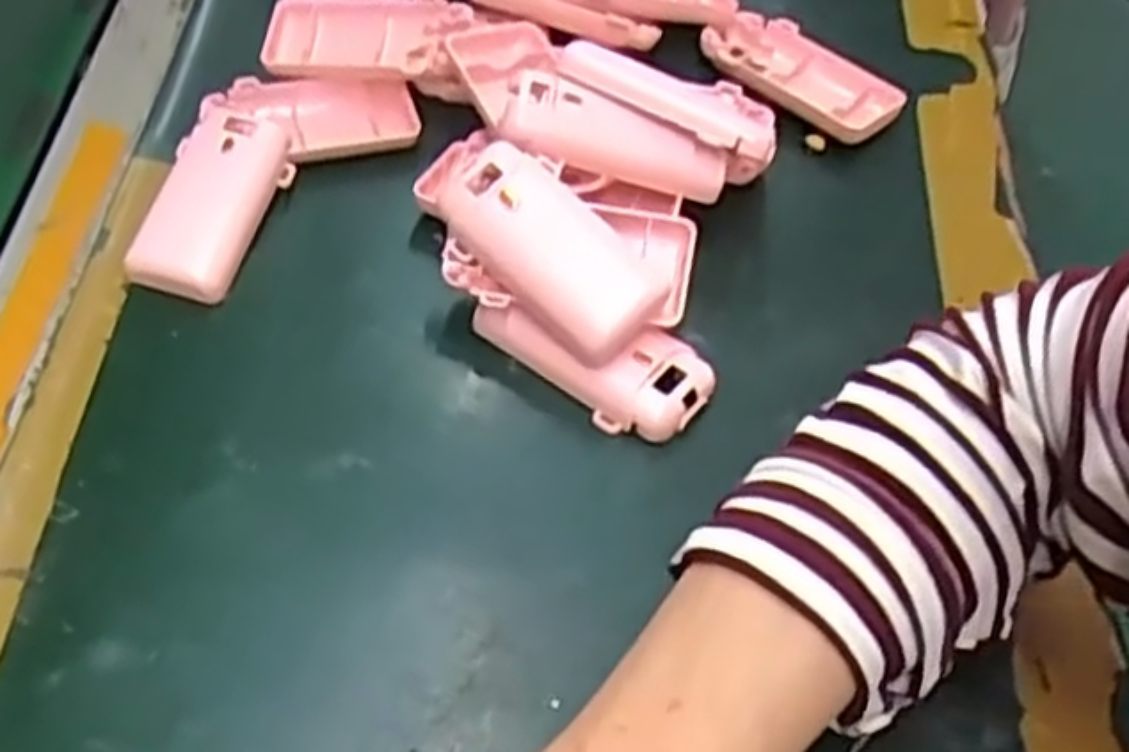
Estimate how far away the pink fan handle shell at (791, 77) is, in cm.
53.6
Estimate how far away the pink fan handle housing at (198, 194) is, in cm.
48.7
